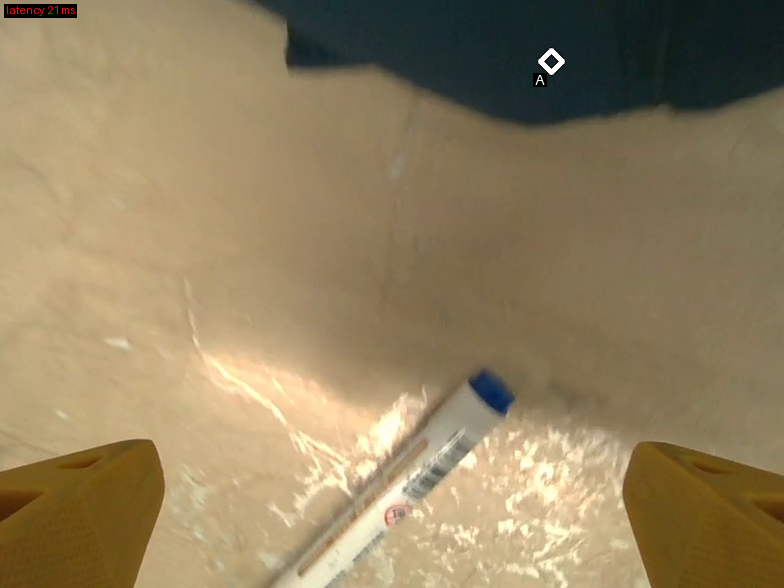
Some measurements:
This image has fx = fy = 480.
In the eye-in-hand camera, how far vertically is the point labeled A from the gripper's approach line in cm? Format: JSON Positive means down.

{"down_cm": -7.0}

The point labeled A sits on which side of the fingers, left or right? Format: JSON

{"value": "right"}

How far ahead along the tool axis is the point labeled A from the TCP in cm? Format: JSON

{"value_cm": 7.3}

